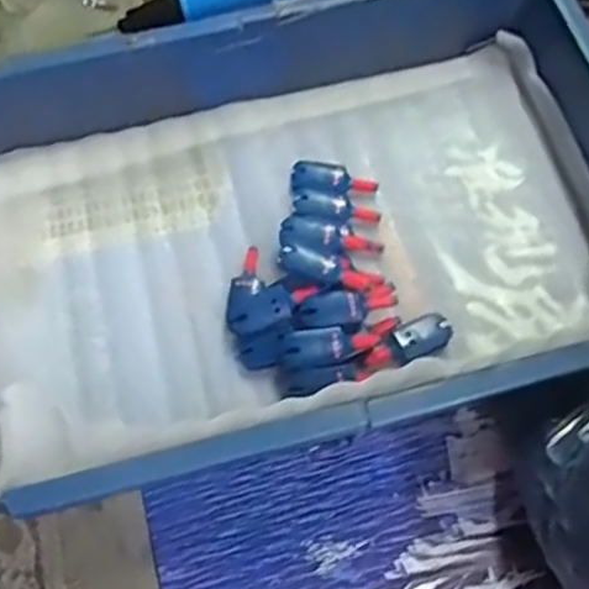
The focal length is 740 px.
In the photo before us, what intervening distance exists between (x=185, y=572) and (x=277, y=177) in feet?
0.853

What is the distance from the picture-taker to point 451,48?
0.549m

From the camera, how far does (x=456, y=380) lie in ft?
1.226

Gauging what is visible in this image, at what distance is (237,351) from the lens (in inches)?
17.79

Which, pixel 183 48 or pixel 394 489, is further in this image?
pixel 183 48

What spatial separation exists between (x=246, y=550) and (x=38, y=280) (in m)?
0.218

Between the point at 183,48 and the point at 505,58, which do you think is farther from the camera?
the point at 505,58

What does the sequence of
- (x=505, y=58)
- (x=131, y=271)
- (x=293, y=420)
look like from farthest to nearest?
1. (x=505, y=58)
2. (x=131, y=271)
3. (x=293, y=420)

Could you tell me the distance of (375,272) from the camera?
0.470 metres

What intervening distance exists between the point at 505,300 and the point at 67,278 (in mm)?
282

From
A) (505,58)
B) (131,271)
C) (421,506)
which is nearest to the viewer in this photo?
(421,506)

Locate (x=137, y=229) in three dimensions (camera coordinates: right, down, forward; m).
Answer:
(-0.106, -0.043, 0.492)

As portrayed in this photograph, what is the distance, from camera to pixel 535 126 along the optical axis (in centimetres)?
52.3

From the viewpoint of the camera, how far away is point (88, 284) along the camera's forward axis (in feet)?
1.552

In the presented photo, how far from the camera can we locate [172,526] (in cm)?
41.2

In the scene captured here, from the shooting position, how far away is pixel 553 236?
492 millimetres

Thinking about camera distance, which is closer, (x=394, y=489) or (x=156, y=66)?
(x=394, y=489)

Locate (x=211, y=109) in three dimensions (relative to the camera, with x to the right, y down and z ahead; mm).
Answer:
(-60, -130, 528)

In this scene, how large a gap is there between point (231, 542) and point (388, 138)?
0.963ft

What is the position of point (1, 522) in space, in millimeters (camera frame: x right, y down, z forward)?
(-170, 133, 411)

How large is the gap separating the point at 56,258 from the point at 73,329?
0.054 m

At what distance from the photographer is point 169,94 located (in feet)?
1.684

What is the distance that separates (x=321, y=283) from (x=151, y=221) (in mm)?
132
